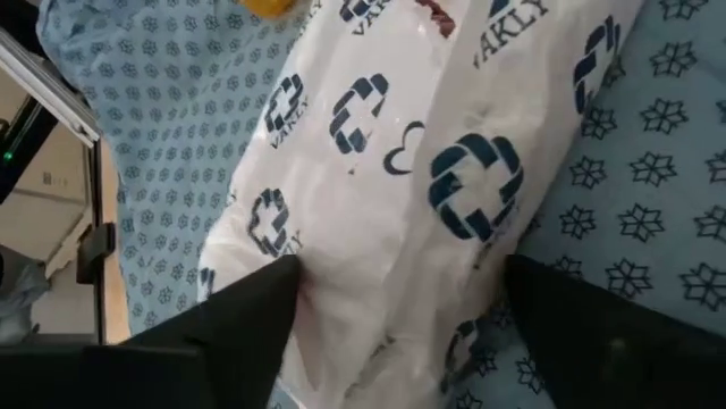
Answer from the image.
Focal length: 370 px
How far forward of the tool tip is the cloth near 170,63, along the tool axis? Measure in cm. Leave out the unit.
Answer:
16.1
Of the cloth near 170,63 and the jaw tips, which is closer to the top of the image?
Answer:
the cloth near 170,63
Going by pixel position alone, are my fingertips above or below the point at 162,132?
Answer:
below
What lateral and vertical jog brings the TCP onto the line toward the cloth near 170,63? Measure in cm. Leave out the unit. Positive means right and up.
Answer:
[-13.8, 6.0]
